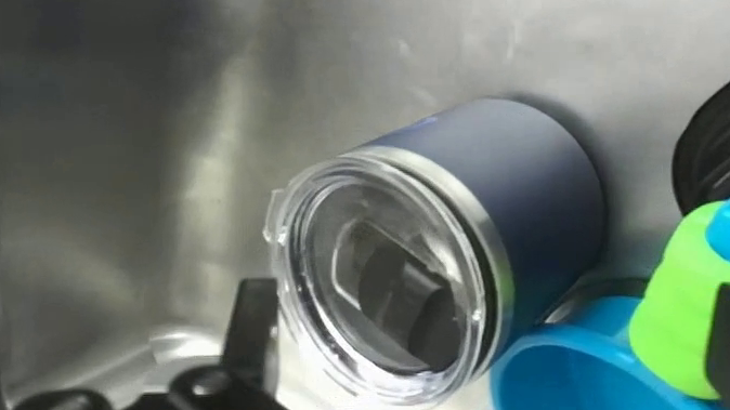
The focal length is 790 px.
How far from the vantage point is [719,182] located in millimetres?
240

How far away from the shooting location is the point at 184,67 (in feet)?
1.350

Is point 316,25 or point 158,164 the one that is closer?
point 316,25

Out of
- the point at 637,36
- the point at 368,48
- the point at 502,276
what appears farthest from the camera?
the point at 368,48

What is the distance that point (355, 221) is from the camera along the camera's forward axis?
0.849 ft

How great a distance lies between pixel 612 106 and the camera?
0.301m

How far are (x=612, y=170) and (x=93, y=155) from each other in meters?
0.246

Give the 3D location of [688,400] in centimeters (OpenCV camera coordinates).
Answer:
(9.4, 5.7, 23.3)

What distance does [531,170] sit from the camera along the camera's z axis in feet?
0.911

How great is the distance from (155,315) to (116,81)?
15.4 centimetres

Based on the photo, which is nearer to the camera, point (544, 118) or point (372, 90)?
point (544, 118)

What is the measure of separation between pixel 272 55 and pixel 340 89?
44mm

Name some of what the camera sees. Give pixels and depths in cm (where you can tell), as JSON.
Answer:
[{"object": "clear round lid", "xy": [379, 277]}, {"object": "blue cup", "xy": [601, 402], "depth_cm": 33.1}]

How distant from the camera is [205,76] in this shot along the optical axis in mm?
414

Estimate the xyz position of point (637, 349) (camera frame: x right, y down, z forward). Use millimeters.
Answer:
(81, 43, 239)

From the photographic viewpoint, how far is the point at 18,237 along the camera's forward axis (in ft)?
1.244

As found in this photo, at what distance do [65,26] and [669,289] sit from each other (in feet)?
0.898

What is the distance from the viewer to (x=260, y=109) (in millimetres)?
408
